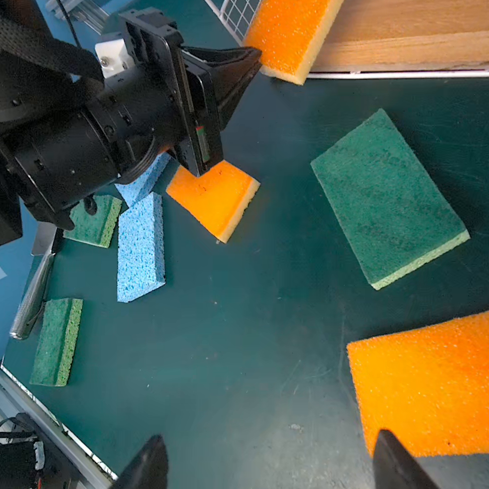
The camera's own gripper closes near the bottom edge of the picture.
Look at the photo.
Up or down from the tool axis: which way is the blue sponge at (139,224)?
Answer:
Go down.
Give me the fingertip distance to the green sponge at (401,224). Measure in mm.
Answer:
Around 190mm, I'd say.
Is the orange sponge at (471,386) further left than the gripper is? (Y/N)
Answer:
N
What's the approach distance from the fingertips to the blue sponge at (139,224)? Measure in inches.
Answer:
14in in the pointing direction.
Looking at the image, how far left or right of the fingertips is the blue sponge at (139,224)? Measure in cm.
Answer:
Probably 17cm to the left.
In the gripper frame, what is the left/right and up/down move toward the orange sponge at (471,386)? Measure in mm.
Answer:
It's 120mm to the right and 57mm down.
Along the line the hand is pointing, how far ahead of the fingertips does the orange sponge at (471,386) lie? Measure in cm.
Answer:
Roughly 8cm ahead of the tips.
